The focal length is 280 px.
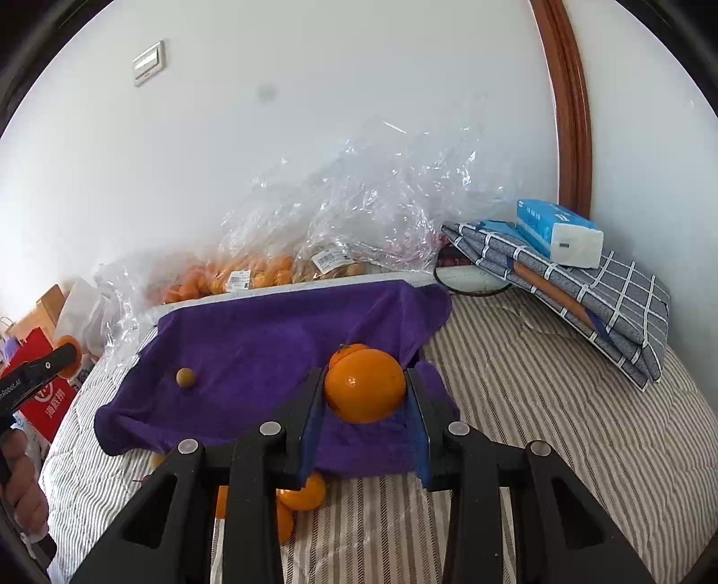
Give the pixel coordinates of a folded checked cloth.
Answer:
(584, 287)

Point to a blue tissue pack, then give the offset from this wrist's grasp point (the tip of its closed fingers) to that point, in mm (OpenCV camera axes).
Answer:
[556,229], offset (236, -130, 142)

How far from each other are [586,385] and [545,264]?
0.129 metres

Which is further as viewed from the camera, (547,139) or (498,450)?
(547,139)

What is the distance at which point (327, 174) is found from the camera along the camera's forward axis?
0.400 meters

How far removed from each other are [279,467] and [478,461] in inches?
2.12

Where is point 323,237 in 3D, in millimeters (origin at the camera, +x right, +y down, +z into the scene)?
(-58, -97, 387)

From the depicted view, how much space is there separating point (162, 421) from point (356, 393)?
0.262 meters

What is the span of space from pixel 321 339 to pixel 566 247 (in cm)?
32.2

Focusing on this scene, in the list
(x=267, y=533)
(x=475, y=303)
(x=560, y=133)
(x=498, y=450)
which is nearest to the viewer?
(x=267, y=533)

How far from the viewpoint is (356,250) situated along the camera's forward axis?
351 millimetres

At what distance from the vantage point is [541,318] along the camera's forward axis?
0.275 metres

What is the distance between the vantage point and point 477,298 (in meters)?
0.325

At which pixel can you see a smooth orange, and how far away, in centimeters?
[365, 386], 10.0 centimeters

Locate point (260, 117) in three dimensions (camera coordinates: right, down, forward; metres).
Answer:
(-0.176, -0.318, 0.365)

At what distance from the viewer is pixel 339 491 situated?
0.165m

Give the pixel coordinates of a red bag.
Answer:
(43, 394)

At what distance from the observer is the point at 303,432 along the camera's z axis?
7.5 cm

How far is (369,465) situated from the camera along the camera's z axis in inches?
6.18

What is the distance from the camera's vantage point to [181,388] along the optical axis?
0.844 ft

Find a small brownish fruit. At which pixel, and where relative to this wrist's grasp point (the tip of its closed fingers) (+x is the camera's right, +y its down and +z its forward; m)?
(185, 376), offset (-0.199, 0.042, 0.124)

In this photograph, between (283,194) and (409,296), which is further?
(283,194)
